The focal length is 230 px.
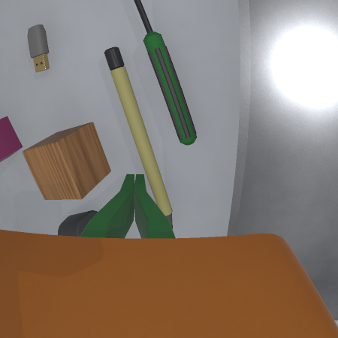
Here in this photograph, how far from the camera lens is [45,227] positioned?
0.249 metres

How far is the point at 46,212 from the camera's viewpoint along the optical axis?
0.233 meters

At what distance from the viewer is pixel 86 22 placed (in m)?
0.125

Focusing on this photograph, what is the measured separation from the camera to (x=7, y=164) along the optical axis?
0.719ft

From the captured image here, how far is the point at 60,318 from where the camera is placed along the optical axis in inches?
1.71

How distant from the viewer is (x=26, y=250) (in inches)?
2.46

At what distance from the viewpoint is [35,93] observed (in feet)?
0.535

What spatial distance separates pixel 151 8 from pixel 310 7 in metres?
0.086

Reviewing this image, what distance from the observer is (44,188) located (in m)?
0.149

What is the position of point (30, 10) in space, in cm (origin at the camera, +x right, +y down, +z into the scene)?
(-10.3, -12.3, 12.8)

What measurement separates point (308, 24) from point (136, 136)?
0.119 meters

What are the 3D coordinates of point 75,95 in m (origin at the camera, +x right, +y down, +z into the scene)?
(-0.066, -0.053, 0.153)
